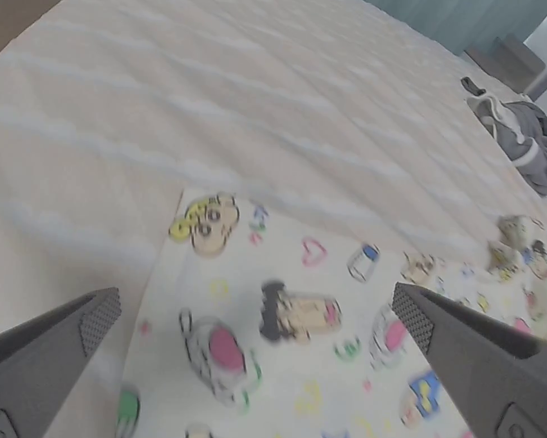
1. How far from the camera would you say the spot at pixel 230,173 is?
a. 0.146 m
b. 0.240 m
b
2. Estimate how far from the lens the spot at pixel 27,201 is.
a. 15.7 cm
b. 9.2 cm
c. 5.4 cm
a
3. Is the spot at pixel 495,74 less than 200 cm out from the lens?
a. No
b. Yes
b
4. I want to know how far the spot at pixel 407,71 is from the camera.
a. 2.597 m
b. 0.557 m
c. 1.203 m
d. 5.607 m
b
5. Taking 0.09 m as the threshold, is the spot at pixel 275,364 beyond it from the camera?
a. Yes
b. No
a
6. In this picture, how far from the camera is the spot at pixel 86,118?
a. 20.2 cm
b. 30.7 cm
a
